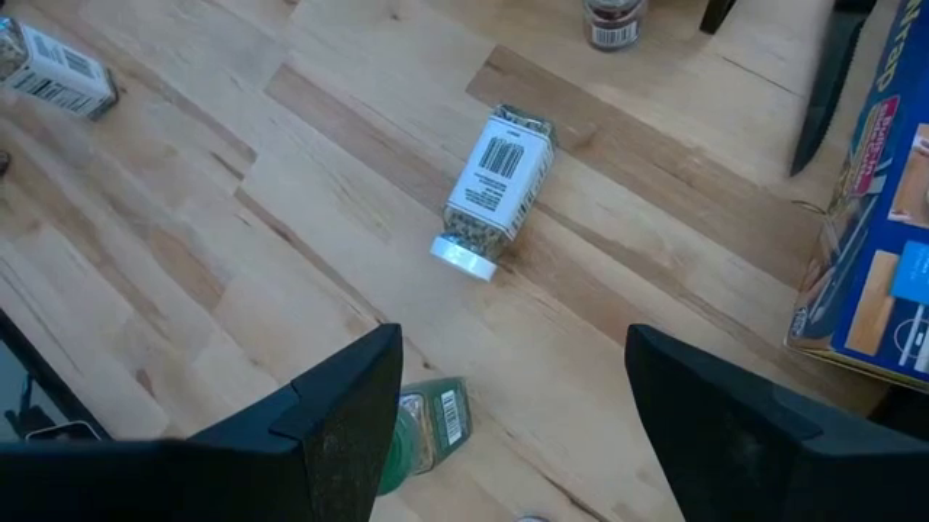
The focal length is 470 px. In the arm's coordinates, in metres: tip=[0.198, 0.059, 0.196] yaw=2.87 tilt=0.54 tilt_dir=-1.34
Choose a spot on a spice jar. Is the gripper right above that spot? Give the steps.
Spice jar: pixel (504, 173)
Spot straight below the gripper: (577, 323)
Gap right in the picture ≈ -0.040 m
Gap up in the picture ≈ 0.094 m
Picture right, in the arm's axes = (cos(yaw), sin(yaw)) = (cos(2.87), sin(2.87)) = (-0.963, 0.268)
Picture up, in the arm's axes = (-sin(yaw), cos(yaw)) = (-0.268, -0.963)
Move = gap right * picture right + gap up * picture up = -0.040 * (-0.963, 0.268) + 0.094 * (-0.268, -0.963) = (0.013, -0.101) m
Target = tip + move = (0.198, 0.059) + (0.013, -0.101) = (0.211, -0.042) m
Length of the move = sqrt(0.013^2 + (-0.101)^2) = 0.102 m
Lined up (within 0.02 m)? 0.102 >= 0.02, so no
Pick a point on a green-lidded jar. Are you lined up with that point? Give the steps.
Green-lidded jar: pixel (433, 412)
Spot straight below the gripper: (577, 323)
Gap right in the picture ≈ -0.075 m
Gap up in the picture ≈ -0.048 m
Picture right, in the arm's axes = (cos(yaw), sin(yaw)) = (cos(2.87), sin(2.87)) = (-0.963, 0.268)
Picture up, in the arm's axes = (-sin(yaw), cos(yaw)) = (-0.268, -0.963)
Move = gap right * picture right + gap up * picture up = -0.075 * (-0.963, 0.268) + (-0.048) * (-0.268, -0.963) = (0.085, 0.026) m
Target = tip + move = (0.198, 0.059) + (0.085, 0.026) = (0.283, 0.085) m
Length of the move = sqrt(0.085^2 + 0.026^2) = 0.089 m
Lined up (within 0.02 m)? 0.089 >= 0.02, so no
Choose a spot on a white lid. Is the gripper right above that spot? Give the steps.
White lid: pixel (446, 251)
Spot straight below the gripper: (577, 323)
Gap right in the picture ≈ -0.077 m
Gap up in the picture ≈ 0.046 m
Picture right, in the arm's axes = (cos(yaw), sin(yaw)) = (cos(2.87), sin(2.87)) = (-0.963, 0.268)
Picture up, in the arm's axes = (-sin(yaw), cos(yaw)) = (-0.268, -0.963)
Move = gap right * picture right + gap up * picture up = -0.077 * (-0.963, 0.268) + 0.046 * (-0.268, -0.963) = (0.062, -0.065) m
Target = tip + move = (0.198, 0.059) + (0.062, -0.065) = (0.260, -0.006) m
Length of the move = sqrt(0.062^2 + (-0.065)^2) = 0.090 m
Lined up (within 0.02 m)? 0.090 >= 0.02, so no
